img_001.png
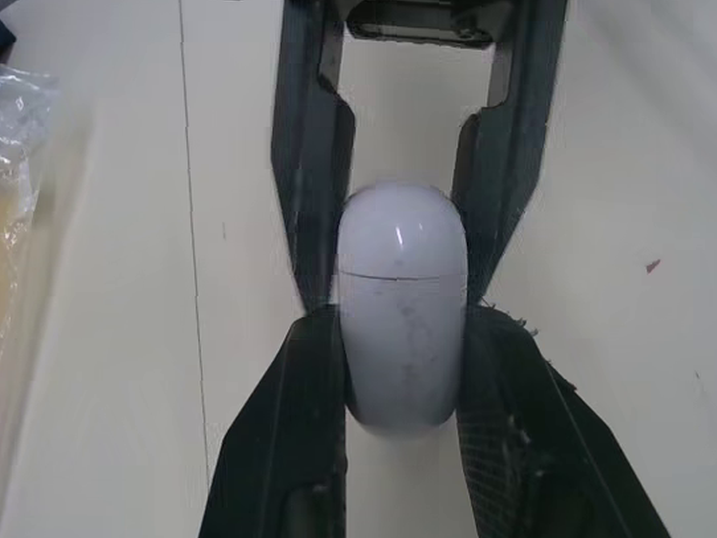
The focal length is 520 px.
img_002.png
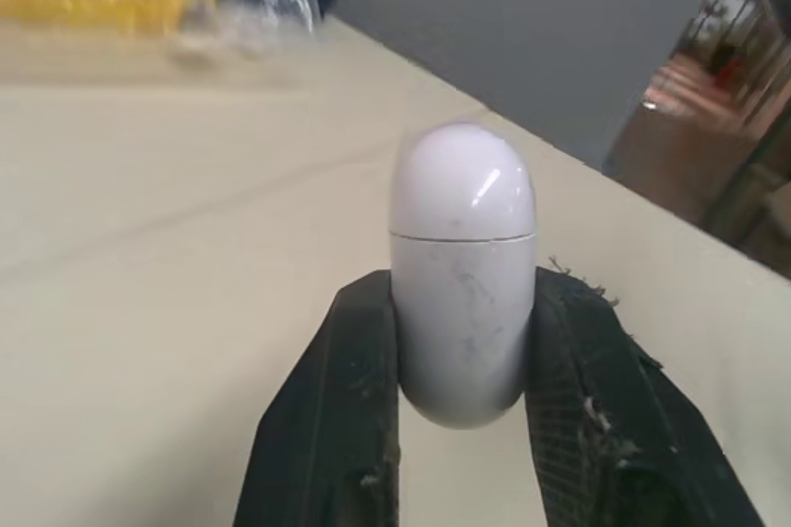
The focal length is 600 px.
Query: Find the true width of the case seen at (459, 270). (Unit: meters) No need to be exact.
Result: 0.02
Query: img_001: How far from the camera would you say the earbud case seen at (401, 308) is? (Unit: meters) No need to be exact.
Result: 0.08
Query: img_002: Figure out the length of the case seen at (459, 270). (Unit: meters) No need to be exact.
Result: 0.04
